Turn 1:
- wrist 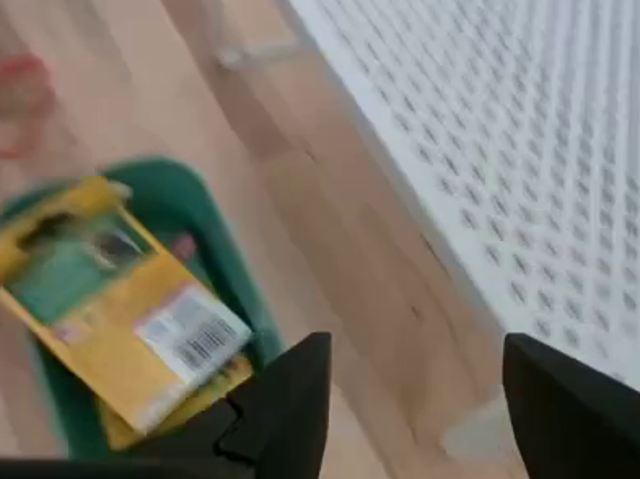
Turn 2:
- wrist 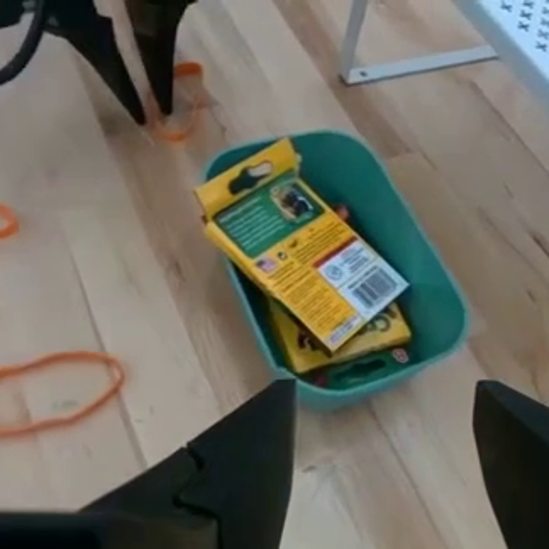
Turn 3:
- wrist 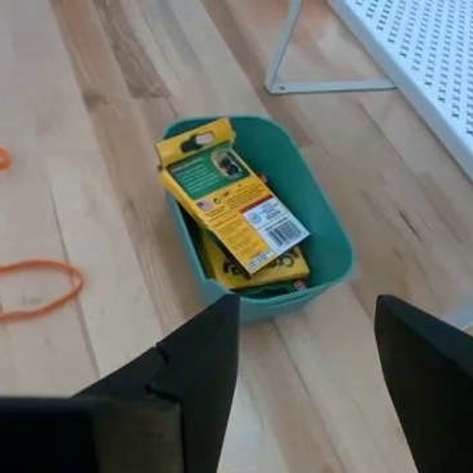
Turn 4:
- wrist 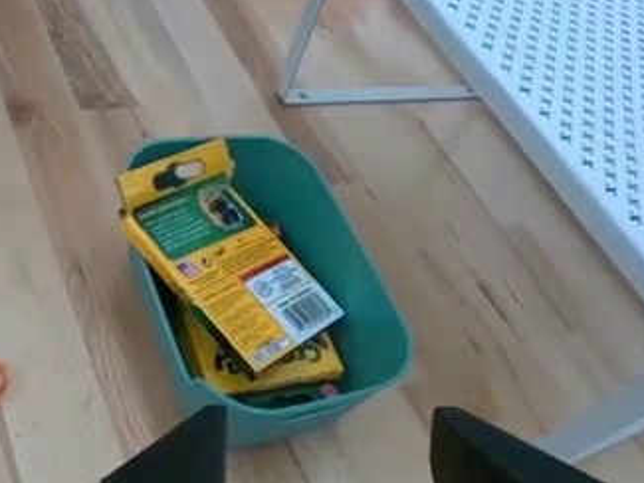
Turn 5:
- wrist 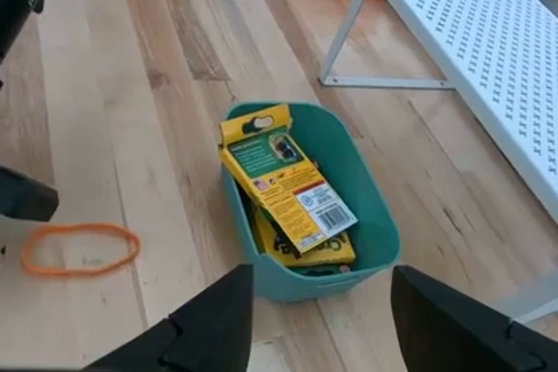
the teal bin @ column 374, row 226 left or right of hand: Right.
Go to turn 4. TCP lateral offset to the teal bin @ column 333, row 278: Right by 23 millimeters.
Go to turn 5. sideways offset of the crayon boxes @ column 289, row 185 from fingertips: Left by 6 millimeters.
